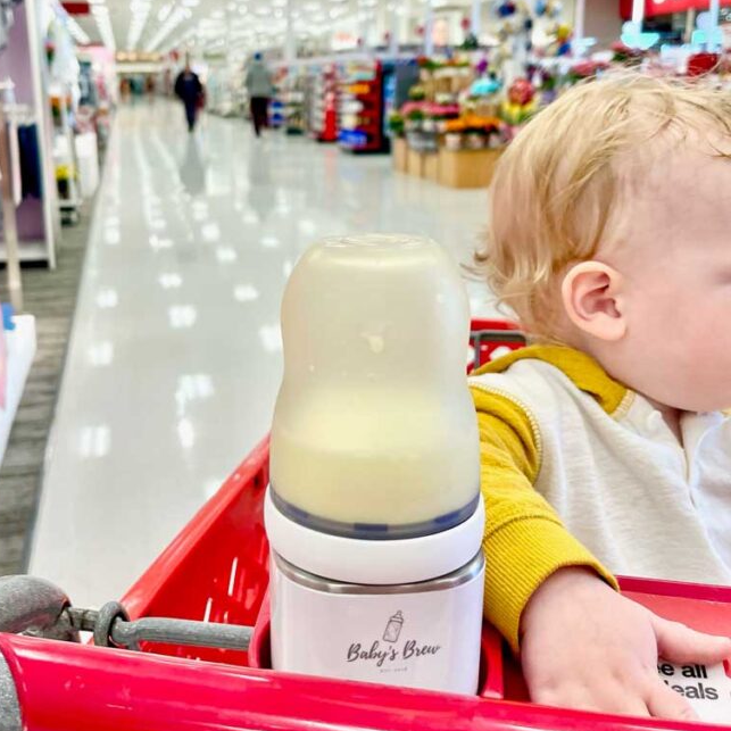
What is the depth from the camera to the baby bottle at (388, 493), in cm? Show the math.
Opposite edges: (377, 234), (377, 683)
Real size across the line of sight ~ 24.7 cm
Apparent size = 683 - 234 = 449 px
Focal length ~ 870 px
Depth = focal length * real size / apparent size = 870 * 24.7 / 449 = 47.9 cm
